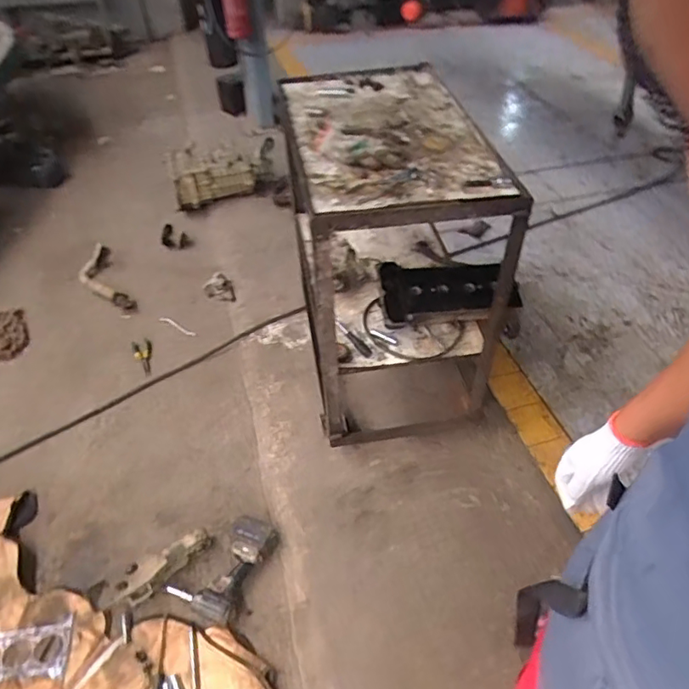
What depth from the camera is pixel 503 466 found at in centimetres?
163.6

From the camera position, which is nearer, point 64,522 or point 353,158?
point 353,158

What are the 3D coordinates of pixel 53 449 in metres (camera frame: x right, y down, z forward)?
(-0.963, 0.349, 1.797)

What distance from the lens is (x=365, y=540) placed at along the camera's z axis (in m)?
1.481

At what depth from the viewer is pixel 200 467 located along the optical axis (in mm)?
1720

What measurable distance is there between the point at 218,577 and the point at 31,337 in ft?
4.393

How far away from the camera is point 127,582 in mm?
1401

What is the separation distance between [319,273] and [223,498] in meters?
0.850

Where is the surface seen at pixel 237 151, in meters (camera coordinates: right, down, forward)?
(-0.510, -0.916, 2.635)

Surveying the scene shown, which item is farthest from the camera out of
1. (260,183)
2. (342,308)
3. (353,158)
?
(260,183)

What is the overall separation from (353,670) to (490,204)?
3.623 ft

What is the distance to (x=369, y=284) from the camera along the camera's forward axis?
159.5 centimetres

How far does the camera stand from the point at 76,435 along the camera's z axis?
6.036ft

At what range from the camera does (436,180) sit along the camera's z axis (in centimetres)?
117.3

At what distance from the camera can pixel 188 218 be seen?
104.65 inches

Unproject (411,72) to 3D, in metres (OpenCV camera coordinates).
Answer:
(0.187, -0.756, 1.551)

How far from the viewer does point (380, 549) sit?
1.464m

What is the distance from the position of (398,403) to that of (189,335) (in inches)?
35.67

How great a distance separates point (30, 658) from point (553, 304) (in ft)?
6.637

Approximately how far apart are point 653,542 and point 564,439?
1473 millimetres

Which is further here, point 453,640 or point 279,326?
point 279,326

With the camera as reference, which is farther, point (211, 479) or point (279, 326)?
point (279, 326)

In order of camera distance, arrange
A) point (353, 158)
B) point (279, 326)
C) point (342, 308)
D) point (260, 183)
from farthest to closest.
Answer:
point (260, 183) → point (279, 326) → point (342, 308) → point (353, 158)
